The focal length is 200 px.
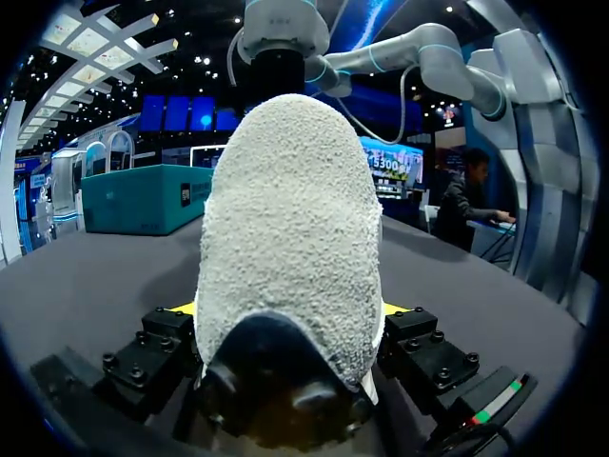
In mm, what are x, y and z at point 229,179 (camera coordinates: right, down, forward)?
(-25, -18, 68)

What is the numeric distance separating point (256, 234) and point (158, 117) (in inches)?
237.39

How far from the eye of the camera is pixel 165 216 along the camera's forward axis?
331mm

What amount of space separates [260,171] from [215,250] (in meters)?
0.03

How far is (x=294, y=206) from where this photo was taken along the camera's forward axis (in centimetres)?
6.5

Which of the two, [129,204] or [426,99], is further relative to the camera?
[426,99]

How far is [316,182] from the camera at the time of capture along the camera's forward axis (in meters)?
0.07

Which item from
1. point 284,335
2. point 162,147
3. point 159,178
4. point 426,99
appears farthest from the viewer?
point 162,147

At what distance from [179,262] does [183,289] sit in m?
0.07

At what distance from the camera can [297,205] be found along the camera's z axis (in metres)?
0.07

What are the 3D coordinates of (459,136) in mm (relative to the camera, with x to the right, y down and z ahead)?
(3614, -2054, 3091)

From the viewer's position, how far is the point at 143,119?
142.97 inches

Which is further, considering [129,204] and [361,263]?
[129,204]

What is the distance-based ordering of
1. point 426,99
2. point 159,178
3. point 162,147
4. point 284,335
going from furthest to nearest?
point 162,147 > point 426,99 > point 159,178 > point 284,335

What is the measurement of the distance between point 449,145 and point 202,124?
20.115ft

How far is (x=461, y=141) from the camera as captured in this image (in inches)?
120.03

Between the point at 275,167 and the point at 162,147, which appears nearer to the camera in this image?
the point at 275,167

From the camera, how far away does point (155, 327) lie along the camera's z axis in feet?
0.20

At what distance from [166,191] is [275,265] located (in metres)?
0.38

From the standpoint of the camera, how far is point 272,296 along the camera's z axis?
5.8cm

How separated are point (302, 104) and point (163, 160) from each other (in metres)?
5.81

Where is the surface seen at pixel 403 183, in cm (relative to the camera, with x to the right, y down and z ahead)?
(156.2, -66.2, 264.4)

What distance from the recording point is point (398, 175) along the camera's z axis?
2611mm
